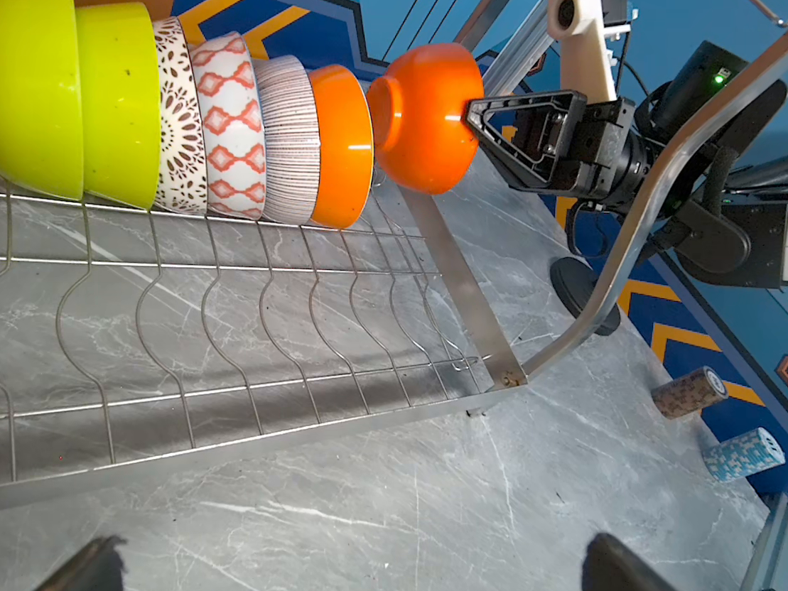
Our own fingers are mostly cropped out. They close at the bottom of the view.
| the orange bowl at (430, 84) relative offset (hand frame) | 54 mm to the right, then 57 mm up, then 312 mm forward |
